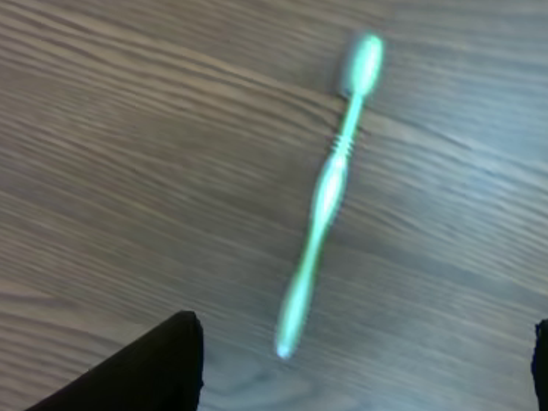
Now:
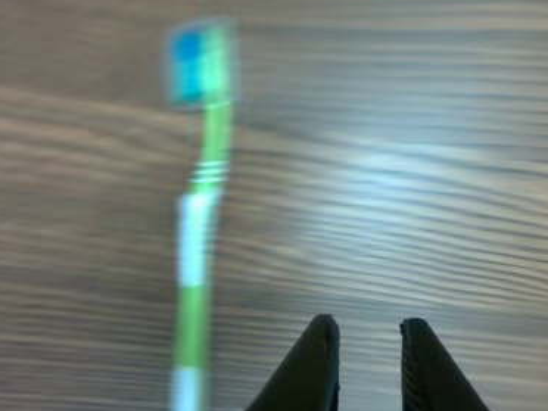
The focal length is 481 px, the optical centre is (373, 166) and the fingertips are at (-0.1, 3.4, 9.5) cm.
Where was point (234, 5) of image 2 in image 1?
[404, 22]
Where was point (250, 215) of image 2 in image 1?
[385, 187]
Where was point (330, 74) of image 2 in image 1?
[468, 90]
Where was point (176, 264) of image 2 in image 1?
[314, 206]
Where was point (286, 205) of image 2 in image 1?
[414, 185]
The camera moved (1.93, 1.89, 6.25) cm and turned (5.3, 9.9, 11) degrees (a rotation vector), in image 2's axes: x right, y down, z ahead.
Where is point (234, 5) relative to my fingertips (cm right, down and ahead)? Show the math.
Same point in image 1: (404, 22)
Lens distortion: small
Corrected for the turn = (404, 22) rotated by (-5.3, -9.9, -11) degrees = (298, 73)
Shift in y = 73 - 5 = 68 px
Pixels from centre = 73 - 166 = -93 px
Depth = (focal length * move down - pixels from centre * move ahead) / shift = (481 * 1.89 - (-93) * 6.25) / 68 = (909.09 - (-581.25)) / 68 = 1490.34 / 68 = 21.9 cm
Right of the camera = (x - centre x) * depth / focal length = (234 - 373) * 21.9 / 481 = -6.3 cm
Down from the camera = (y - centre y) * depth / focal length = (5 - 166) * 21.9 / 481 = -7.3 cm
From the fingertips = (right, down, depth) - fingertips = (-6.3, -7.3, 21.9) - (-0.1, 3.4, 9.5) = (-6.2, -10.7, 12.4) cm
Is that point where the fingertips would close? no
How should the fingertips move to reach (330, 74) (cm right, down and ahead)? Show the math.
Same point in image 1: (468, 90)
Lens distortion: small
Corrected for the turn = (468, 90) rotated by (-5.3, -9.9, -11) degrees = (372, 127)
Shift in y = 127 - 74 = 53 px
Pixels from centre = 127 - 166 = -39 px
Depth = (focal length * move down - pixels from centre * move ahead) / shift = (481 * 1.89 - (-39) * 6.25) / 53 = (909.09 - (-243.75)) / 53 = 1152.84 / 53 = 21.8 cm
Right of the camera = (x - centre x) * depth / focal length = (330 - 373) * 21.8 / 481 = -1.9 cm
Down from the camera = (y - centre y) * depth / focal length = (74 - 166) * 21.8 / 481 = -4.2 cm
From the fingertips = (right, down, depth) - fingertips = (-1.9, -4.2, 21.8) - (-0.1, 3.4, 9.5) = (-1.8, -7.6, 12.3) cm
Is that point where the fingertips would close? no
